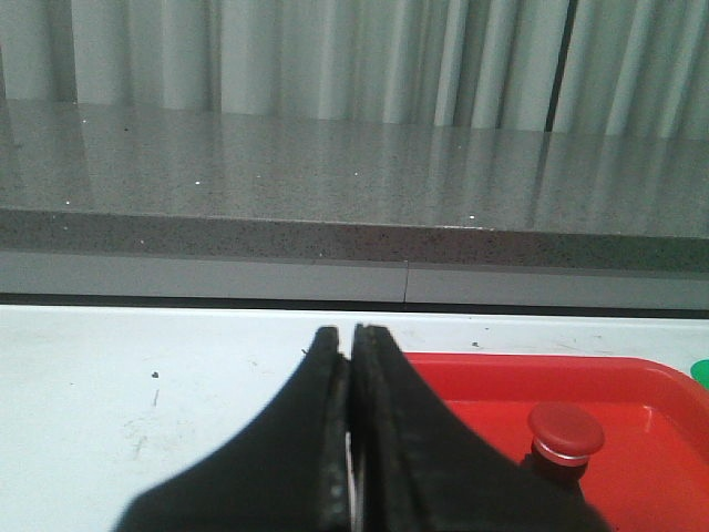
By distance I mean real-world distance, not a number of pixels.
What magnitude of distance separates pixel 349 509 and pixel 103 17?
109.6 cm

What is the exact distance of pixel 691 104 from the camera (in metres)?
1.188

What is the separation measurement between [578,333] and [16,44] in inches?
40.82

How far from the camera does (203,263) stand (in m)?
0.533

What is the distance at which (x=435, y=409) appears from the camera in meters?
0.083

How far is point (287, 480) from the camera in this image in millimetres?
63

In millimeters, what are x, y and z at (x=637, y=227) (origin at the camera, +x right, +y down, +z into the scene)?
(291, -14, 564)

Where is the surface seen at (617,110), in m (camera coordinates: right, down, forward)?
(0.545, -0.273, 1.138)

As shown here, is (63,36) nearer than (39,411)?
No

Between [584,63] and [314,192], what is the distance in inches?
29.50

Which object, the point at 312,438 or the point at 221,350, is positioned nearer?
the point at 312,438

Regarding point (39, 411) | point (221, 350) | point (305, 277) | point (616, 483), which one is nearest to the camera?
point (616, 483)

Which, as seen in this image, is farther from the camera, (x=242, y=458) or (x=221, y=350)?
(x=221, y=350)

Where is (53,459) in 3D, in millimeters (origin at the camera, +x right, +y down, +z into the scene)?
(-191, 138, 347)

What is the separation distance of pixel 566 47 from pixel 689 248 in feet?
2.202

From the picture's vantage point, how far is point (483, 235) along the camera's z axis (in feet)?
1.748

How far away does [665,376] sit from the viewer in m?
0.428

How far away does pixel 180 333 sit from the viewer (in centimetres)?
49.8

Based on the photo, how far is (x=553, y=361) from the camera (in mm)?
434

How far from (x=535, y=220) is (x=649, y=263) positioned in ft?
0.394

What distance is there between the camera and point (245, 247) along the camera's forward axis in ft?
1.714

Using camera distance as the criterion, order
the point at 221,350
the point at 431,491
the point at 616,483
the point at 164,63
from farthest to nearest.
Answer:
the point at 164,63 → the point at 221,350 → the point at 616,483 → the point at 431,491

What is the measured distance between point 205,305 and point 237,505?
0.515 m
